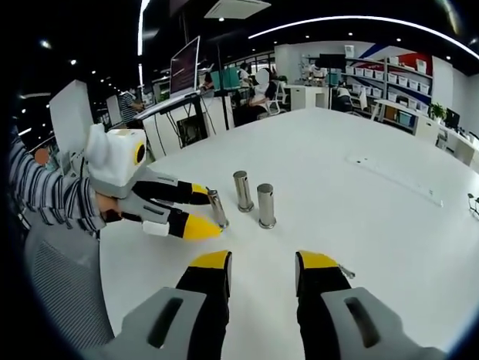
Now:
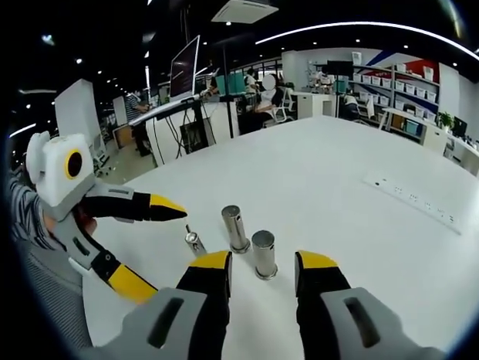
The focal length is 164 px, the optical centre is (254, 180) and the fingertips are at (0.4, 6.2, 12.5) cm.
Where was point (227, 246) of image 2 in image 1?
[236, 208]
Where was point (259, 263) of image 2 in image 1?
[262, 213]
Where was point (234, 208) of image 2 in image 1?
[242, 172]
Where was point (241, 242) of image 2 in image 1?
[247, 203]
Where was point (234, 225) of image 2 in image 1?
[242, 186]
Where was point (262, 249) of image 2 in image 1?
[263, 195]
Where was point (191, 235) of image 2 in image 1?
[213, 191]
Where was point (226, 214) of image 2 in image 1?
[236, 176]
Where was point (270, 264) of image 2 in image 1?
[270, 213]
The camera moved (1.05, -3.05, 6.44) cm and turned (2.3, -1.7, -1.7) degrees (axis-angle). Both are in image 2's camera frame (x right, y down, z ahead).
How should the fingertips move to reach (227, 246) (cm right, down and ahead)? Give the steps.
Match in image 1: (236, 208)
Lens distortion: too large to triangulate
Depth by eye: about 20.1 cm
Right of the camera: about -3.5 cm
Down from the camera: about 8.7 cm
From the fingertips = (right, down, depth) - fingertips = (-3.5, 8.7, 20.1) - (0.4, 6.2, 12.5) = (-3.9, 2.5, 7.6) cm
Between the fingers? no
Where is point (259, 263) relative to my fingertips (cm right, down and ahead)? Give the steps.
Match in image 1: (262, 213)
Lens distortion: too large to triangulate
Depth by eye: about 14.2 cm
Right of the camera: about 0.5 cm
Down from the camera: about 7.8 cm
From the fingertips = (right, down, depth) - fingertips = (0.5, 7.8, 14.2) - (0.4, 6.2, 12.5) = (0.1, 1.6, 1.7) cm
Between the fingers? no
